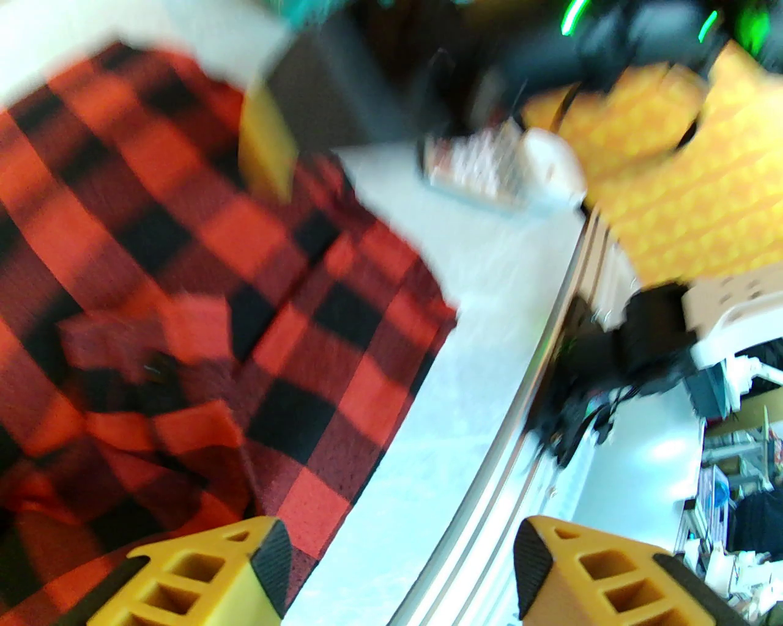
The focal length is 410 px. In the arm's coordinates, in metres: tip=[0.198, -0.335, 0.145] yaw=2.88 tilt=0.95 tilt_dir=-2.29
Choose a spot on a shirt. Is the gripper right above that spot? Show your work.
Shirt: at (183, 245)
Where the gripper would land: (244, 483)
Error right in the picture ~ -0.047 m
Error up in the picture ~ 0.122 m
Picture right, in the arm's axes = (cos(yaw), sin(yaw)) = (cos(2.88), sin(2.88)) = (-0.966, 0.259)
Picture up, in the arm's axes = (-sin(yaw), cos(yaw)) = (-0.259, -0.966)
Move = error right * picture right + error up * picture up = -0.047 * (-0.966, 0.259) + 0.122 * (-0.259, -0.966) = (0.014, -0.130) m
Target = tip + move = (0.198, -0.335) + (0.014, -0.130) = (0.212, -0.465) m
Distance to move = sqrt(0.014**2 + (-0.130)**2) = 0.131 m
Lined up (within 0.02 m)? 0.131 >= 0.02, so no
